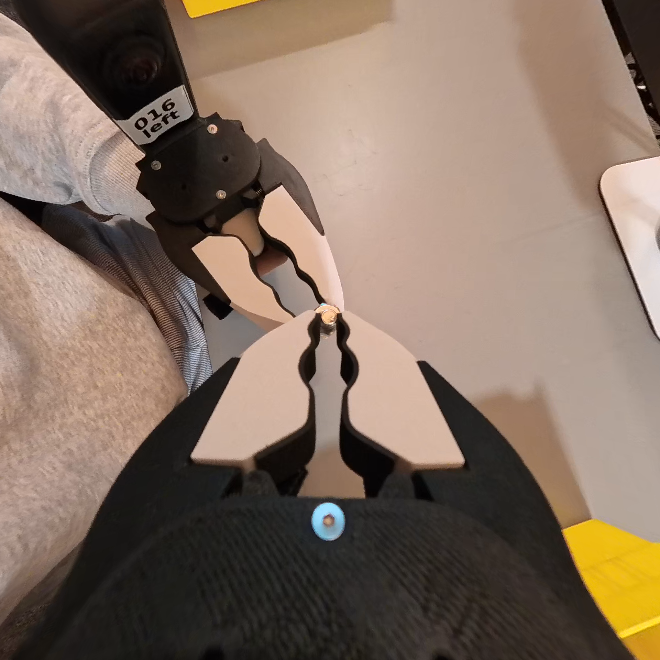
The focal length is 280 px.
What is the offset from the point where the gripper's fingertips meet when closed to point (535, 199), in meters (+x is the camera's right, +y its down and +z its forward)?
(0.241, -0.147, 0.180)

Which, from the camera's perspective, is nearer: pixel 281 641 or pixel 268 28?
pixel 281 641

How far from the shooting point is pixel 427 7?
348 mm

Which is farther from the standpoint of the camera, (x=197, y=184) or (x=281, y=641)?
(x=197, y=184)

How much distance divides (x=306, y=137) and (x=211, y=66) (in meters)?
0.137

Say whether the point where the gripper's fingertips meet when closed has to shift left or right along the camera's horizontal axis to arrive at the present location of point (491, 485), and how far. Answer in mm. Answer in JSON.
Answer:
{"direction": "right", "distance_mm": 36}

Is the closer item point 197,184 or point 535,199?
point 197,184

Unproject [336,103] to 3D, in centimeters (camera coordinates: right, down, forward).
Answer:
(0.7, -26.5, 32.4)

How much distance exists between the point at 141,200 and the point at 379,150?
0.252m

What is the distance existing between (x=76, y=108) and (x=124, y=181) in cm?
5.2

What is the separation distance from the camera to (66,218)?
1.060 ft

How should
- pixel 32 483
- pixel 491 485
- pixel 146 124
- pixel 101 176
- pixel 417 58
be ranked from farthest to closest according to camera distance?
pixel 417 58 > pixel 101 176 > pixel 32 483 > pixel 146 124 > pixel 491 485

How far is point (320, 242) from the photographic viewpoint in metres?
0.172

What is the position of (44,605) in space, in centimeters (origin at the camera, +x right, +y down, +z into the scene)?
(-22.7, 21.8, 22.0)

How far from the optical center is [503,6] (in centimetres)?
35.6

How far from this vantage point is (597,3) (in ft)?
1.204

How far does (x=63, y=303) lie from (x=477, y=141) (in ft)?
1.538

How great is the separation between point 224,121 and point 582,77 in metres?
0.466

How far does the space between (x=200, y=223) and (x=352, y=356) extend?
0.136 m

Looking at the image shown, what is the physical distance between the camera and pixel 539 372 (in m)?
0.299

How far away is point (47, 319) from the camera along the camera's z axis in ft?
0.786

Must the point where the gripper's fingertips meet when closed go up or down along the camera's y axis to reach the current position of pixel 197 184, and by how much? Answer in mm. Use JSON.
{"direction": "up", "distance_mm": 80}

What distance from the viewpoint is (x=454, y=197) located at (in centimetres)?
31.9

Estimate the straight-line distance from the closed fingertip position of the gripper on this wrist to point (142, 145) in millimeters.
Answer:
148

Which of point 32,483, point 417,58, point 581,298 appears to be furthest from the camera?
point 417,58

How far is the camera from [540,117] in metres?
0.340

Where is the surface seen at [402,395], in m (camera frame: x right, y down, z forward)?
(0.022, 0.020, 0.083)
